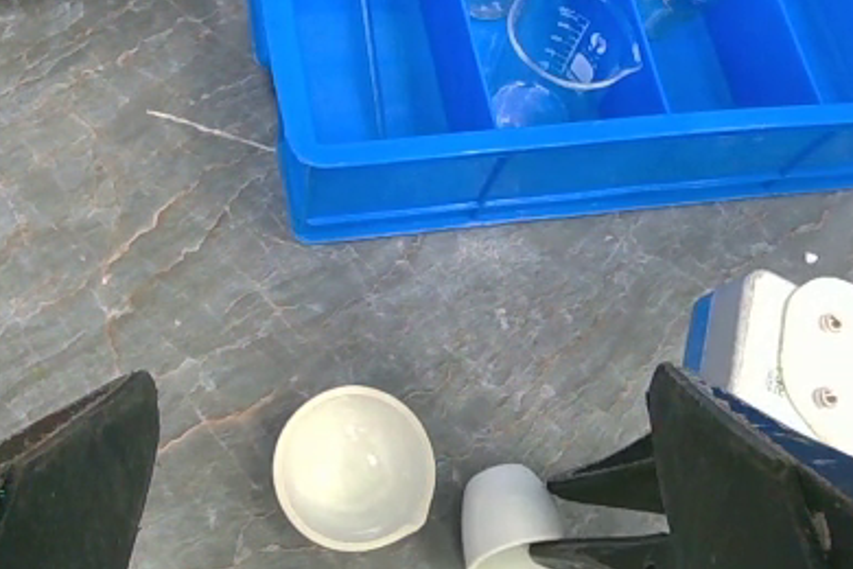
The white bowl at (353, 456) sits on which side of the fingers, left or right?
left
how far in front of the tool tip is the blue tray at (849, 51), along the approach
33.0 cm
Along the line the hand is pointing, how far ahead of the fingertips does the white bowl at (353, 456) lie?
8.9 cm
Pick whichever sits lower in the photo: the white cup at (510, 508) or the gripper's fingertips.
the white cup at (510, 508)
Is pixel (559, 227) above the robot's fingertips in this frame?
yes
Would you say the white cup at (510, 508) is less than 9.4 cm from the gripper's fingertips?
no
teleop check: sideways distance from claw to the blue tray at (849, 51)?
25.2 cm right
